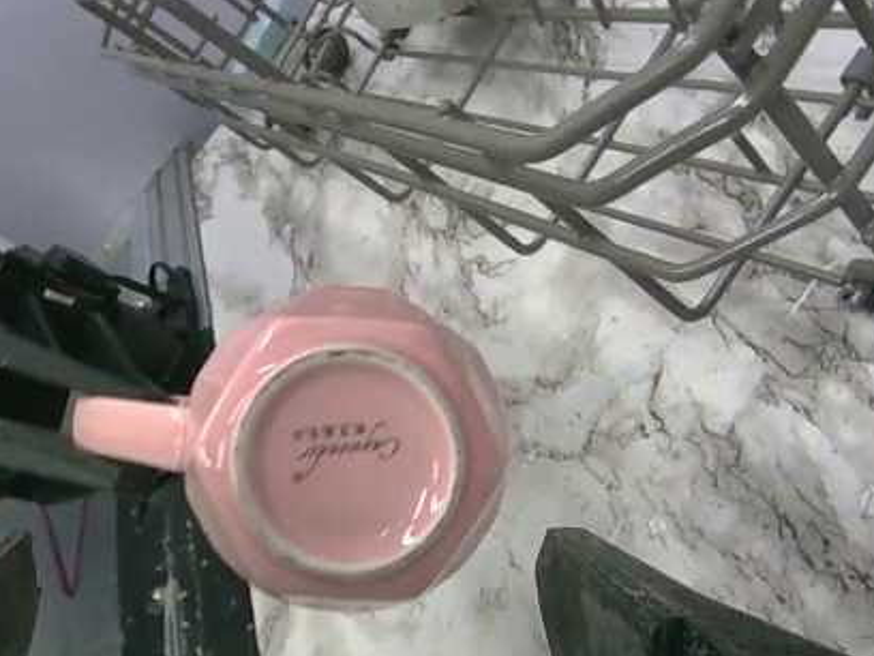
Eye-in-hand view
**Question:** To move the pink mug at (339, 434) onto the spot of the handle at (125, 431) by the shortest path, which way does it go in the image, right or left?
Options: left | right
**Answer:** left

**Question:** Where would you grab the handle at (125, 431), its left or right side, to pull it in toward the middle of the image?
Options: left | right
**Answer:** right

